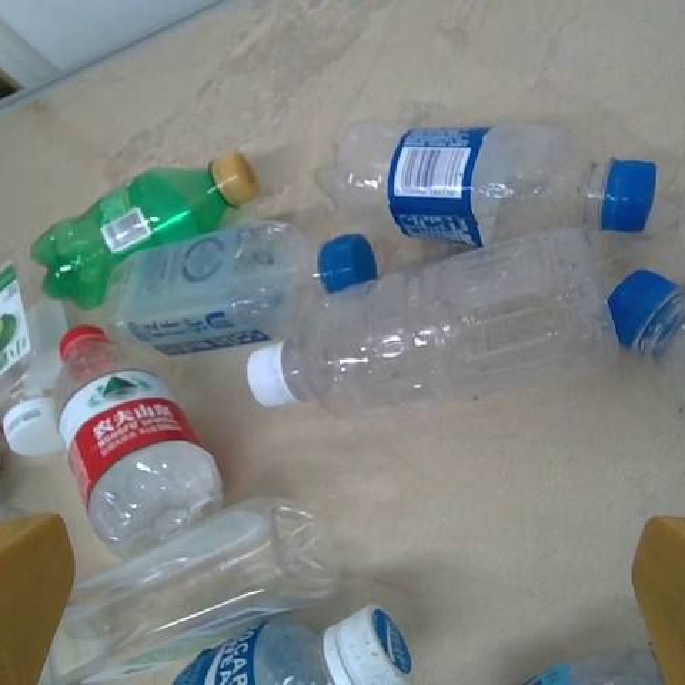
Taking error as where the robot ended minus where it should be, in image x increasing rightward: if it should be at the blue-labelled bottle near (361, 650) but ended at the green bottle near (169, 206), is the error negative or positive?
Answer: negative
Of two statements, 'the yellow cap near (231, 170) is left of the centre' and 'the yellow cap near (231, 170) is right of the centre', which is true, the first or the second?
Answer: the first
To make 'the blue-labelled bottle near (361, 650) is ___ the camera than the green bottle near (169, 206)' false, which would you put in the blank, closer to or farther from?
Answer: farther from
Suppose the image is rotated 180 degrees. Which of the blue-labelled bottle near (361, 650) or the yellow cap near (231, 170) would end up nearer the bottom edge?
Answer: the yellow cap
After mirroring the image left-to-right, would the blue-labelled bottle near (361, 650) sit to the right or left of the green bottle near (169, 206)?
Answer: left
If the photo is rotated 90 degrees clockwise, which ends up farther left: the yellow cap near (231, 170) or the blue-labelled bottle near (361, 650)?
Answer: the blue-labelled bottle
